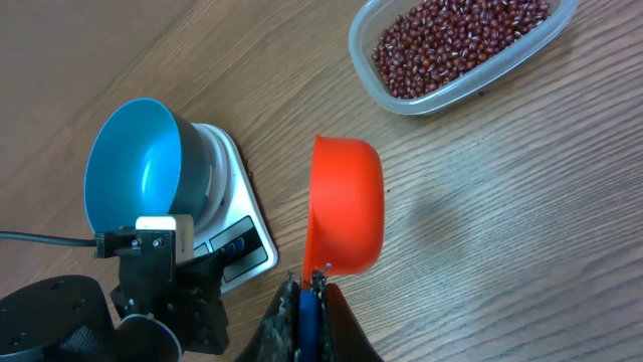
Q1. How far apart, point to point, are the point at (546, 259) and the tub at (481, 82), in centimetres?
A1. 14.9 centimetres

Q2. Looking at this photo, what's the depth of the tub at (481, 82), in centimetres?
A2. 23.8 centimetres

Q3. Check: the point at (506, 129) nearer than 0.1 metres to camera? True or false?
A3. false

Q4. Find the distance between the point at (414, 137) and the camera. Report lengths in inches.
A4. 12.6 inches

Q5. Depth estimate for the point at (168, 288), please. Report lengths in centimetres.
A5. 26.8 centimetres

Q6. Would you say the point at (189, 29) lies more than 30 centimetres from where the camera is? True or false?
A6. true

